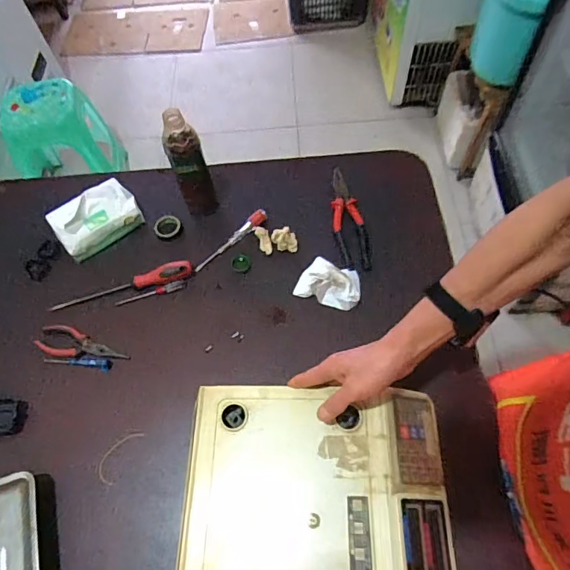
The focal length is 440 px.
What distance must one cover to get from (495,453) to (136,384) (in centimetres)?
54.3

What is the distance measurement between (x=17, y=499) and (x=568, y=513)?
644 millimetres

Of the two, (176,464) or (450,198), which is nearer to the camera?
(176,464)

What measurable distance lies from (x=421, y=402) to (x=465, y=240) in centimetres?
117.6

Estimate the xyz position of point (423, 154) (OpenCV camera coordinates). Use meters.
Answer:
(0.619, -0.586, 1.981)

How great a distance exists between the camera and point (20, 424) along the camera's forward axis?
26.35 inches

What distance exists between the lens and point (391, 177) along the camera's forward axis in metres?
0.833

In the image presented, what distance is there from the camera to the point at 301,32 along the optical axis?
7.273 feet

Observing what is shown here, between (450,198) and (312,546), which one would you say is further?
(450,198)

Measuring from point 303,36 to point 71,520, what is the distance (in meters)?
2.280

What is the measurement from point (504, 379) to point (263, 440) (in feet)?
1.177

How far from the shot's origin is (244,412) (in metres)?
0.587

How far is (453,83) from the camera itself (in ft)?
5.877

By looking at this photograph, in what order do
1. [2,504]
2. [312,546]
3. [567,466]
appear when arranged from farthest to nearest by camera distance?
1. [2,504]
2. [312,546]
3. [567,466]

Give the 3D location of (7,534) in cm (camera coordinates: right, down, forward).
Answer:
(-35.7, 32.0, 56.8)

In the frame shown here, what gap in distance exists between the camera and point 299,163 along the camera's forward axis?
860mm

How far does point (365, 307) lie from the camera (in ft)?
2.375

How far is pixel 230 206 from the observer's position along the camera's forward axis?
84.3 centimetres

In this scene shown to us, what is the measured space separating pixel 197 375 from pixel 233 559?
0.264 m

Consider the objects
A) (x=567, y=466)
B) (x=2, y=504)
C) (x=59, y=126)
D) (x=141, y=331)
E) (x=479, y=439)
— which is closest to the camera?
(x=567, y=466)

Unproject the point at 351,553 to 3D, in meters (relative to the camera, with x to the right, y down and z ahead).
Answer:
(0.075, 0.305, 0.504)

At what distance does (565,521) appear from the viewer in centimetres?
42.0
